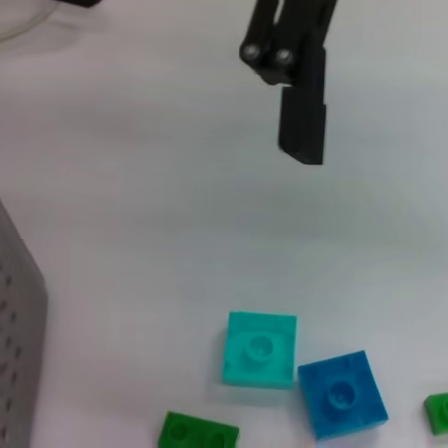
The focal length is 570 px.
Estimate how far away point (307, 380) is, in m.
0.248
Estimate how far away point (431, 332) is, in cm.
27.3
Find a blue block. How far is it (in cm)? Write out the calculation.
Position in the image: (345, 405)
Endpoints: (307, 404), (376, 385)
Size in pixels = √((376 - 307)² + (404 - 385)²) = 72 px
True size ≈ 3.1 cm
Distance = focal length · true size / size in pixels = 570 · 3.1 / 72 = 24.5 cm
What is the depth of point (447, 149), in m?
0.337
